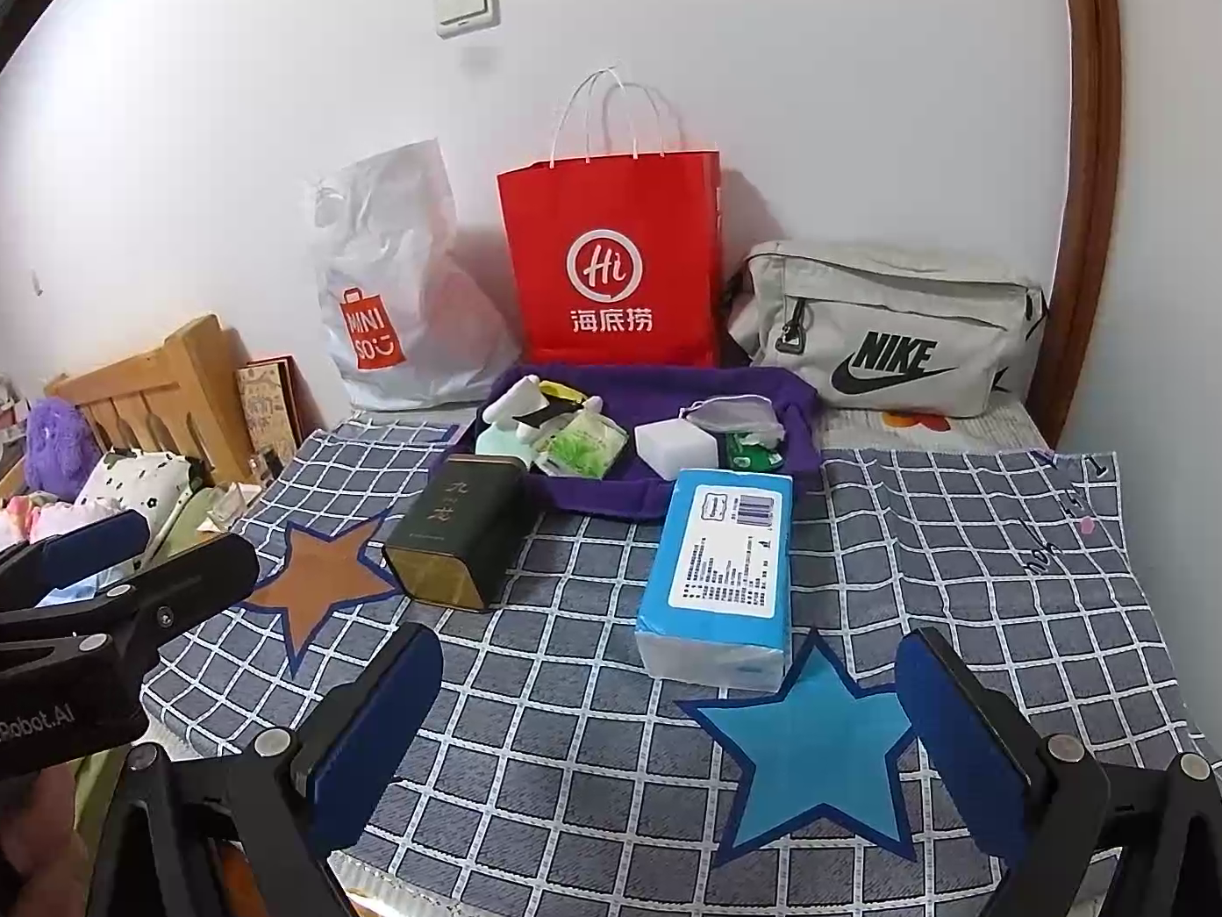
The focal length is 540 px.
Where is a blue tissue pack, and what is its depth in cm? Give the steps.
Pixel: (714, 607)
Edges: (650, 573), (789, 584)
Size in pixels = √((789 - 650)² + (584 - 573)²) = 139 px
Real size ≈ 8.8 cm
Depth = focal length × real size / size in pixels = 540 × 8.8 / 139 = 34.2 cm
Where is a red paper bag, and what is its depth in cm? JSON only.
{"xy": [612, 239], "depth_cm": 54.0}
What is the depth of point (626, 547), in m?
0.44
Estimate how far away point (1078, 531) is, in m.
0.41
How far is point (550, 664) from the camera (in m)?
0.35
